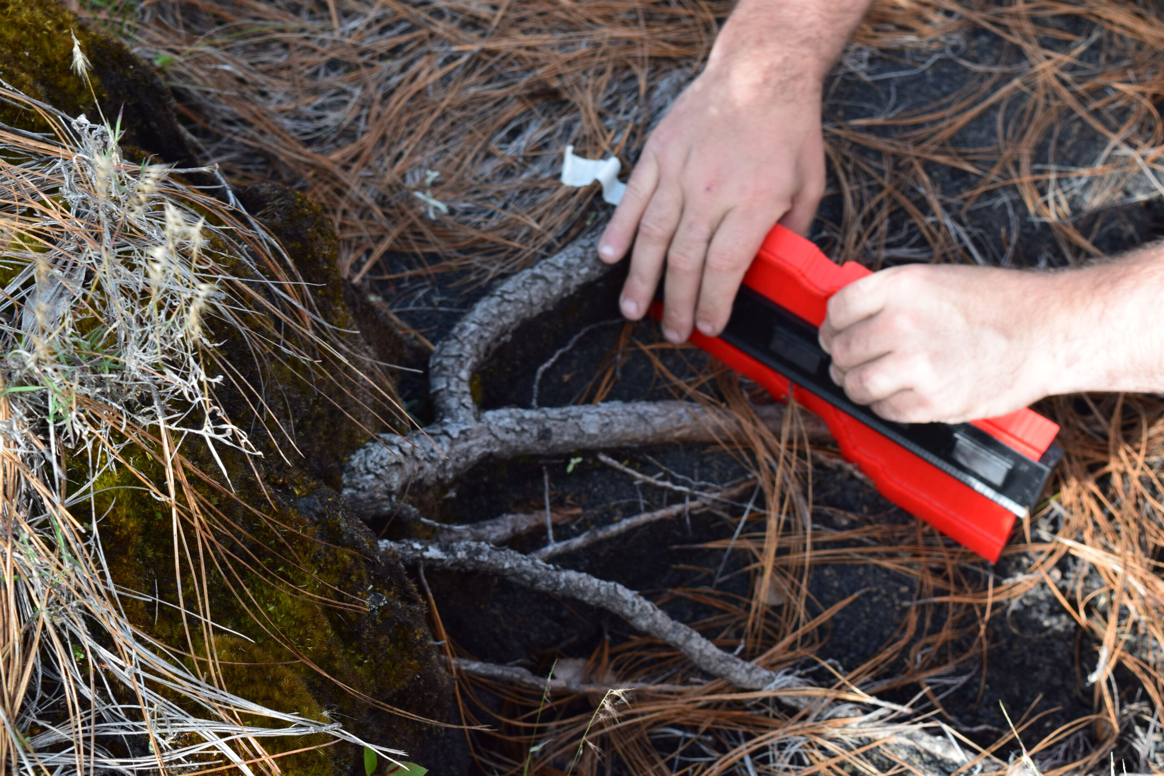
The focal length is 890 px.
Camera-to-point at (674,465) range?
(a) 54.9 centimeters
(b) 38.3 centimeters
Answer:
(a) 54.9 centimeters
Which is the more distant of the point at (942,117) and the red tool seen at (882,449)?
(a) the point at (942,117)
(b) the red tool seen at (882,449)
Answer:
(a) the point at (942,117)
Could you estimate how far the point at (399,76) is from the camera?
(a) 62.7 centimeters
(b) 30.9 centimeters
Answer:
(a) 62.7 centimeters
